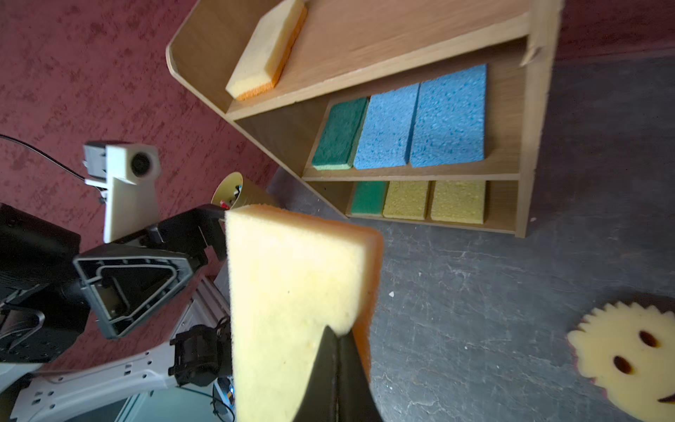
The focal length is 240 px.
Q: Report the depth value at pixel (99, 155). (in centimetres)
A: In camera coordinates, pixel (99, 155) has a depth of 20.5 centimetres.
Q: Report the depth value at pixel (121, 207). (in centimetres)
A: In camera coordinates, pixel (121, 207) has a depth of 21.6 centimetres.
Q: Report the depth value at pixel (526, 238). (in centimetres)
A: In camera coordinates, pixel (526, 238) has a depth of 34.6 centimetres.
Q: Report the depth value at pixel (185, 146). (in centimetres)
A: In camera coordinates, pixel (185, 146) has a depth of 64.1 centimetres.
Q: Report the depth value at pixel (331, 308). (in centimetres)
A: In camera coordinates, pixel (331, 308) has a depth of 8.8 centimetres.
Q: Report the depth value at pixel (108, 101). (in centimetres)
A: In camera coordinates, pixel (108, 101) has a depth of 51.8 centimetres.
